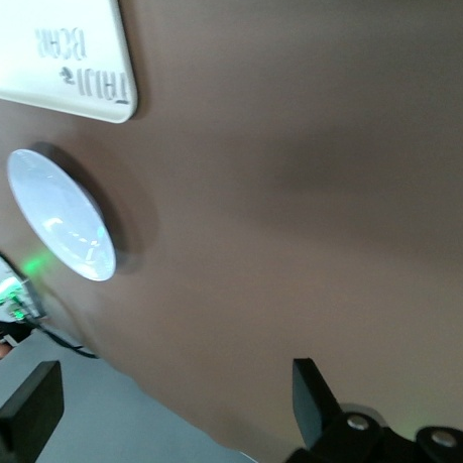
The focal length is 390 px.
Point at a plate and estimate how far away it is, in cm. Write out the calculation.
Position in the image: (62, 213)
Opposite edges: (9, 157), (114, 271)
Size in pixels = √((114 − 9)² + (271 − 157)²) = 155 px
Actual size ≈ 21.7 cm
Depth = focal length × actual size ÷ size in pixels = 390 × 21.7 ÷ 155 = 54.6 cm
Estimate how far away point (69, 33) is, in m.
0.37
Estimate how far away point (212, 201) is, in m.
0.38
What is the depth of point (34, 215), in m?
0.62
